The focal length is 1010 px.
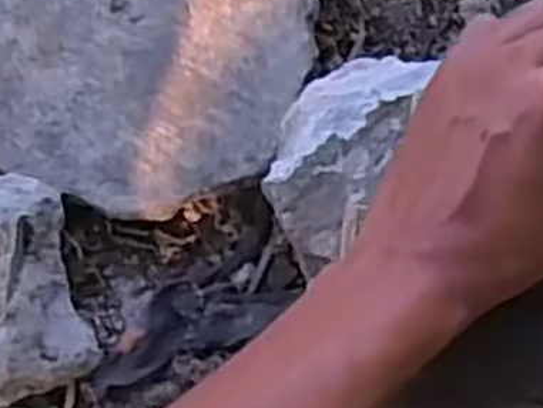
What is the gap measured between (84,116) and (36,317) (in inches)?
4.01

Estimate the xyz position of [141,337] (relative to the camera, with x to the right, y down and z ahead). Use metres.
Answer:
(-0.062, 0.063, 0.481)

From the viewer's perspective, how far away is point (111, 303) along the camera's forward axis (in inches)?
19.65

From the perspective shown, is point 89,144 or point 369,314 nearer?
point 369,314

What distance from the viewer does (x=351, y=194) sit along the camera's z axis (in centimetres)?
44.2

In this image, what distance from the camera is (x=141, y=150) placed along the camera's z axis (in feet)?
1.603

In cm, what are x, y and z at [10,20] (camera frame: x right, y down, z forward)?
(-13.2, -9.2, 50.8)

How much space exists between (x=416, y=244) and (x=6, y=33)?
0.813ft

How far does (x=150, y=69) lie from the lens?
49.4cm

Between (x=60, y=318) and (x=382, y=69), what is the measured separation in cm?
19.2

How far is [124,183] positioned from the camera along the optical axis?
0.491 m

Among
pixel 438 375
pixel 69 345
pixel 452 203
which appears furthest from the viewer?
pixel 69 345

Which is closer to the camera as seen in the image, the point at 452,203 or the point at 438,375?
the point at 452,203

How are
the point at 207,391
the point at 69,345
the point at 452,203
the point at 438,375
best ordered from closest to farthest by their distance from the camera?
the point at 207,391
the point at 452,203
the point at 438,375
the point at 69,345

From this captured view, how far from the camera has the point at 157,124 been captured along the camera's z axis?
0.489 meters

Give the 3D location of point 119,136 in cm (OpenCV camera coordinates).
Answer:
(-7.5, -3.3, 49.4)

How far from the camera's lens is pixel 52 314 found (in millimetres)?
478

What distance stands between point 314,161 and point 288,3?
95 millimetres

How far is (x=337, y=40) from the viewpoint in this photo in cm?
51.4

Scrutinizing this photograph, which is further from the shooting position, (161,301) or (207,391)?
(161,301)

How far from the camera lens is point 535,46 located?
0.382 m

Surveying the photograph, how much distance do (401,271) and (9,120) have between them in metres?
0.226

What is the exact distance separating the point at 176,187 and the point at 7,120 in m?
0.091
